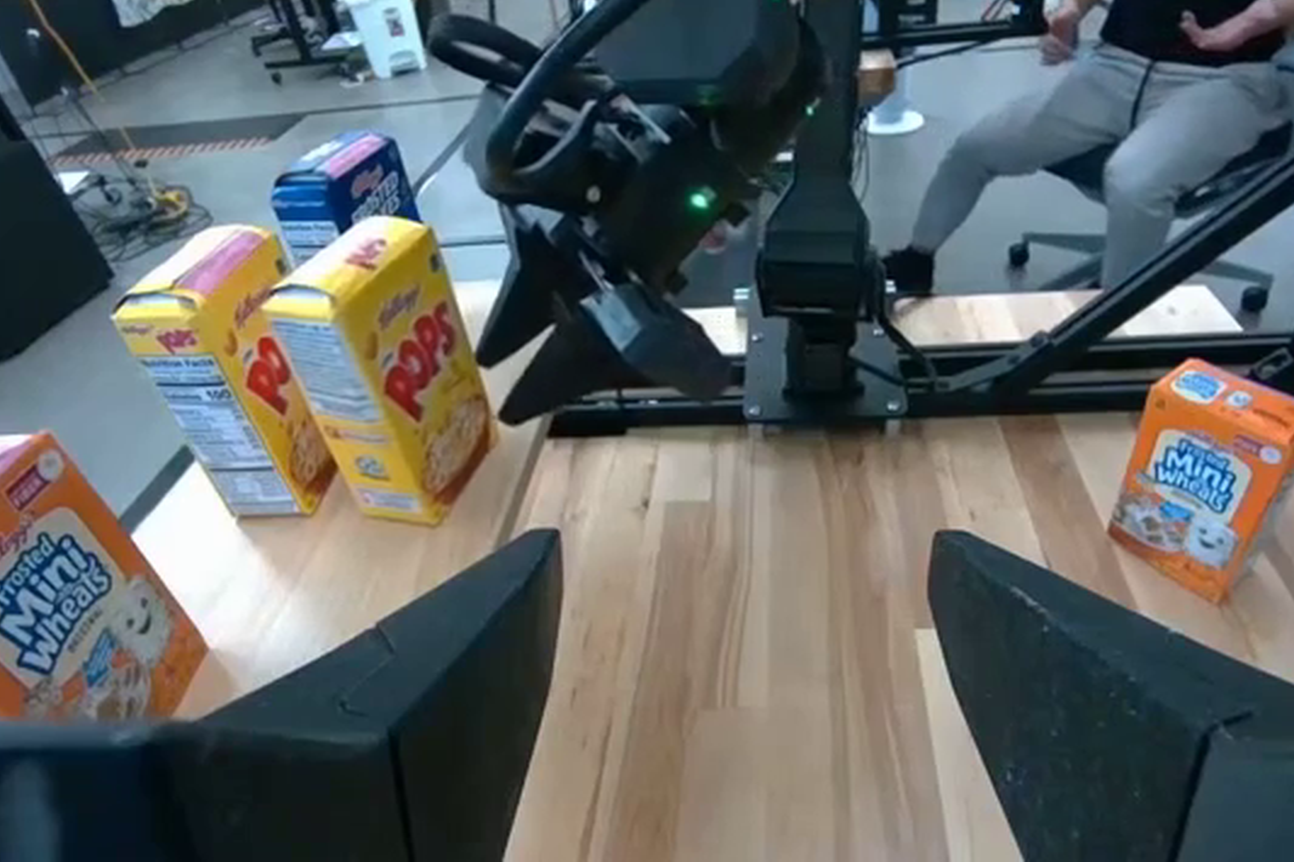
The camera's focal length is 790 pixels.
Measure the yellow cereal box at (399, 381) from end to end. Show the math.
Real span ≈ 13.1 cm
Opposite edges: (334, 243), (455, 497)
Span in the image = √((455 − 334)² + (497 − 243)²) = 281 px
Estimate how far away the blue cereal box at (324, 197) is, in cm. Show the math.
Real span ≈ 7.8 cm
Opposite edges: (276, 215), (404, 168)
Span in the image = √((404 − 276)² + (215 − 168)²) = 136 px
Distance from the camera = focal length × real span / span in the image = 790 × 7.8 / 136 = 45.3 cm
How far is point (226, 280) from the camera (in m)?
0.340
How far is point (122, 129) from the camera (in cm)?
460.5
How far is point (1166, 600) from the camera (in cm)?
47.1
